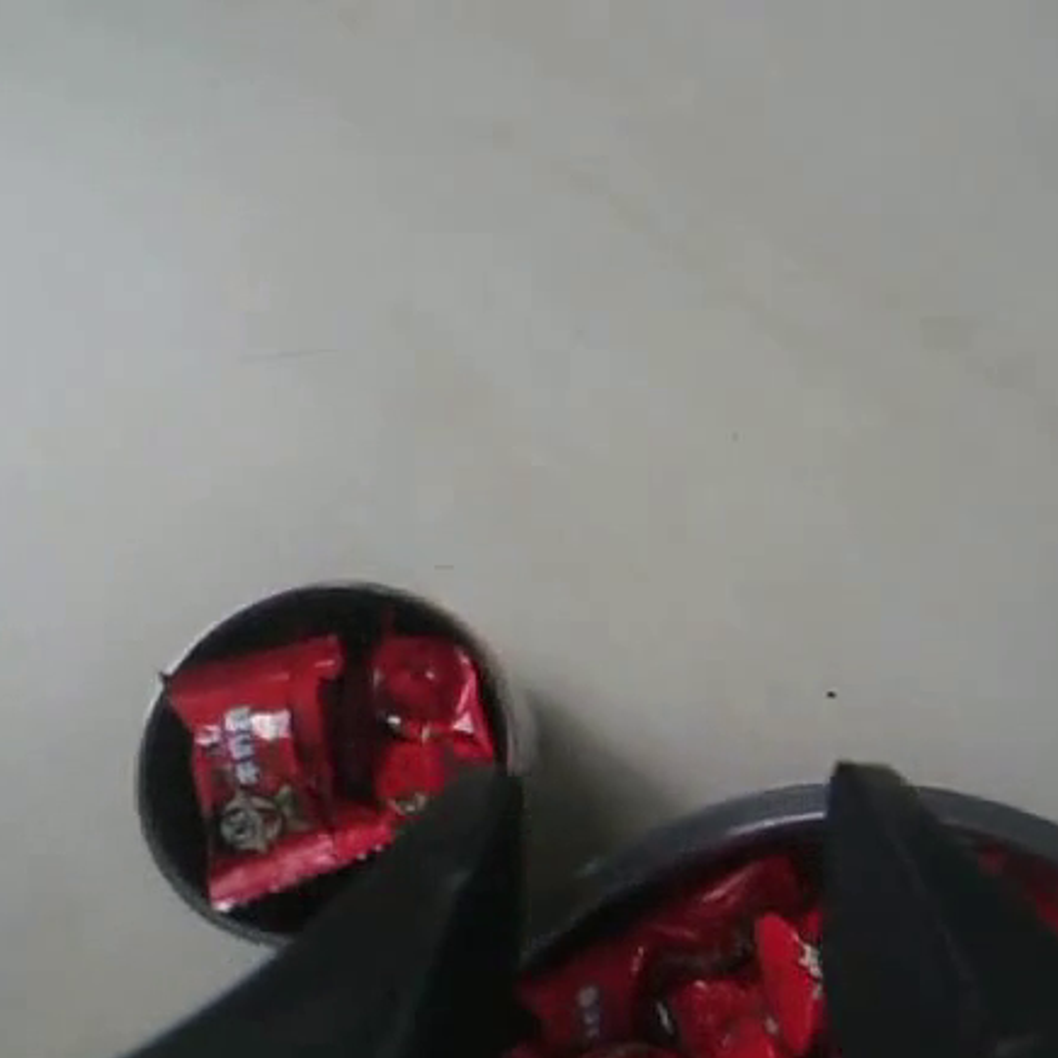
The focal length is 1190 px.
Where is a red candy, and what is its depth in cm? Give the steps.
Location: (246, 709)
Edges: (250, 656), (297, 882)
Span in pixels = √((297 − 250)² + (882 − 656)²) = 231 px
Actual span ≈ 4.1 cm
Depth = focal length × actual span / span in pixels = 1190 × 4.1 / 231 = 21.1 cm
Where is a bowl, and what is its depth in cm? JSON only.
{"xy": [355, 612], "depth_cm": 22.9}
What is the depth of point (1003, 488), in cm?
32.8
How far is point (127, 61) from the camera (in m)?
0.33
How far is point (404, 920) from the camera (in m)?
0.09
